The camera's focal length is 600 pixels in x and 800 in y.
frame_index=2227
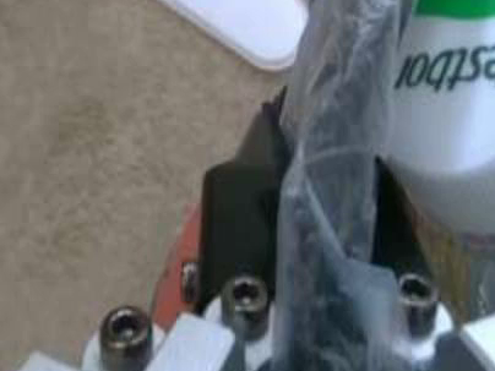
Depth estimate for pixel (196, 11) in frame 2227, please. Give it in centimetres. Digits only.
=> 54.0
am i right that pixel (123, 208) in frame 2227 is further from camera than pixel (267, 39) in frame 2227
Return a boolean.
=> False
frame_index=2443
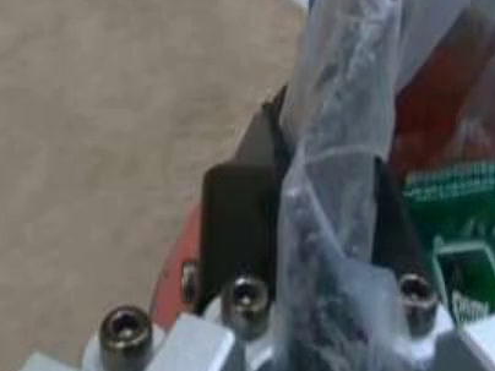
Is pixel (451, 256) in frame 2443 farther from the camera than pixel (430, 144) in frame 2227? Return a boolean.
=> True
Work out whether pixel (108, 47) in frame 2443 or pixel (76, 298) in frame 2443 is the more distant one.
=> pixel (108, 47) in frame 2443
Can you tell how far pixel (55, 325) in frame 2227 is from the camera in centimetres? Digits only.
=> 41.6
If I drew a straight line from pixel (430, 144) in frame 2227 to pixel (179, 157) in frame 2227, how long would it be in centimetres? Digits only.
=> 37.8
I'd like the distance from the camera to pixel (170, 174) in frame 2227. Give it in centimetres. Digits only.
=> 48.1
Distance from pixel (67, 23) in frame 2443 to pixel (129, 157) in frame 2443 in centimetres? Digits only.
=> 9.9
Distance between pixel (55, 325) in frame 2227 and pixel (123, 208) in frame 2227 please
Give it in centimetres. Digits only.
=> 8.3
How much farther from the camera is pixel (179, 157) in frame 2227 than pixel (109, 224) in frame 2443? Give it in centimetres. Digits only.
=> 6.5
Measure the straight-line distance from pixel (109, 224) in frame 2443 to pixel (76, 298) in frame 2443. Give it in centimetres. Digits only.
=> 4.6
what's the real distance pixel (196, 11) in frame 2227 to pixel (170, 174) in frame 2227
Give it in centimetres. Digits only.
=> 12.8
